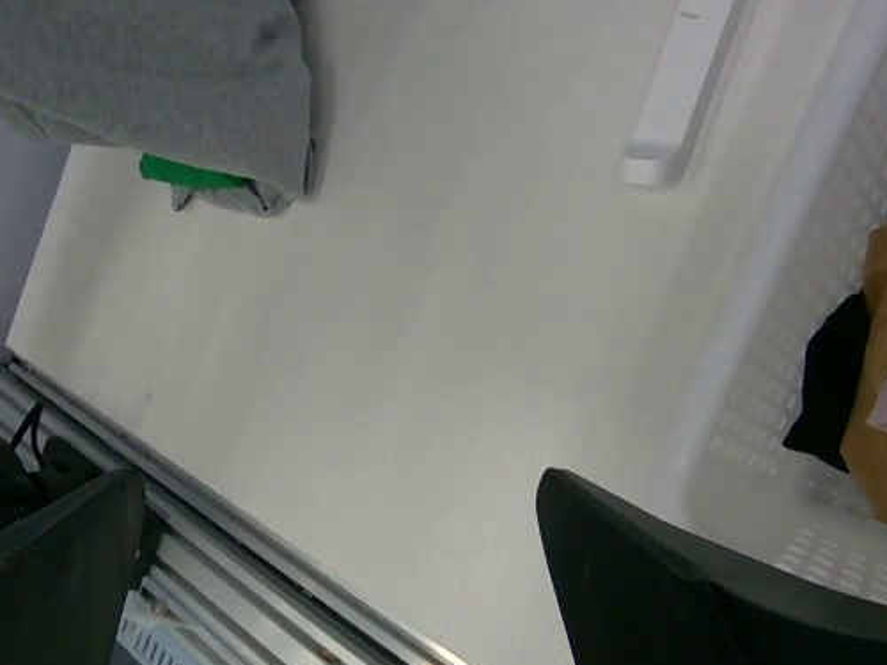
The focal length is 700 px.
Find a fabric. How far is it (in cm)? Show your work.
Position in the image: (834, 352)
Opposite edges: (814, 455), (840, 305)
Apparent span = √((840 - 814)² + (455 - 305)²) = 152 px
Actual span ≈ 6.8 cm
Distance = focal length × actual span / apparent span = 700 × 6.8 / 152 = 31.3 cm
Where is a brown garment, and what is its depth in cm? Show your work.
Position in the image: (875, 454)
Opposite edges: (874, 233), (874, 511)
Apparent span = 511 - 233 = 278 px
Actual span ≈ 12.1 cm
Distance = focal length × actual span / apparent span = 700 × 12.1 / 278 = 30.5 cm
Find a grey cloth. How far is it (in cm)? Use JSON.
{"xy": [165, 55], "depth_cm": 46.9}
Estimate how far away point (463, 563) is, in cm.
43.7
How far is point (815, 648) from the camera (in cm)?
6.1
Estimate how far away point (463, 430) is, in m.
0.450
